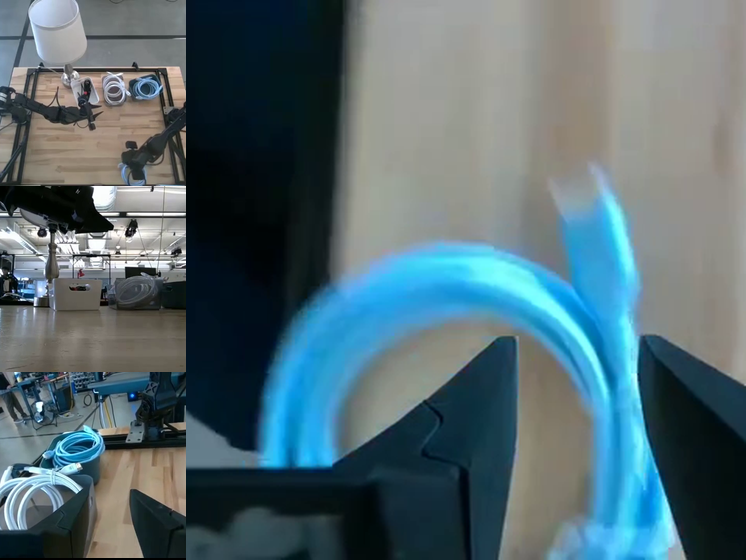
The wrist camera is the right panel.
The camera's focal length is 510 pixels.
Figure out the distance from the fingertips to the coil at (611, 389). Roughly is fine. 0.04 meters
